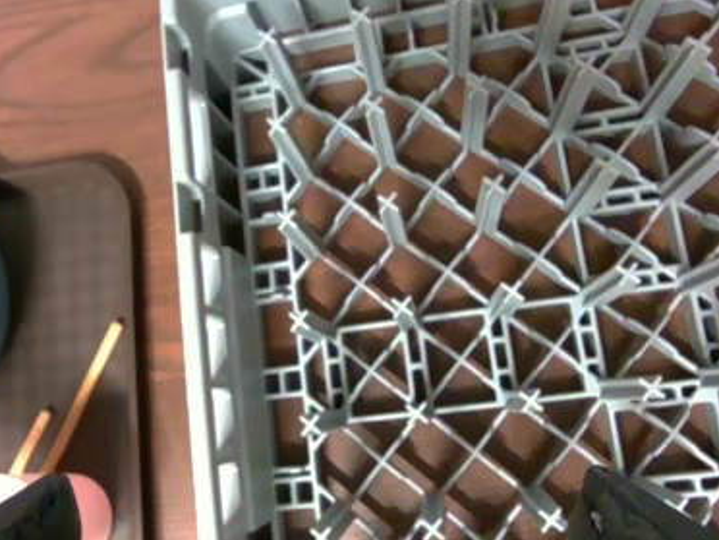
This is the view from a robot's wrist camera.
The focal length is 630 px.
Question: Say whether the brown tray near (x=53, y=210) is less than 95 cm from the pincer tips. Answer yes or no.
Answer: yes

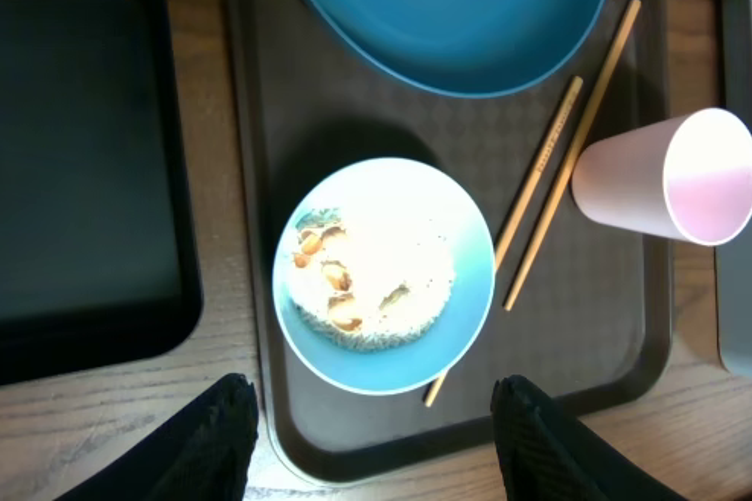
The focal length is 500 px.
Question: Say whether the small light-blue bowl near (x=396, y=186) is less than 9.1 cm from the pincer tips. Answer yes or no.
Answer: no

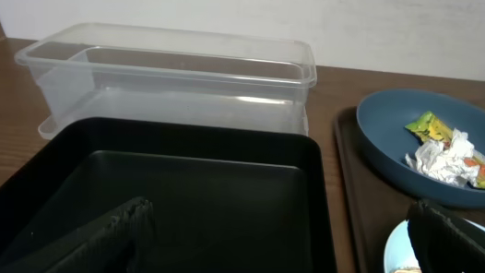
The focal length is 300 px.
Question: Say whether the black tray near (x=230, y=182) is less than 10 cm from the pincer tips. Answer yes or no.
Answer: no

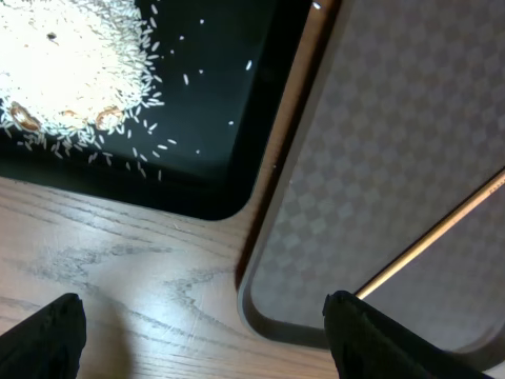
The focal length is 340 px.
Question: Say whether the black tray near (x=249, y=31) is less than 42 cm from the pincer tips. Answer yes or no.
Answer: yes

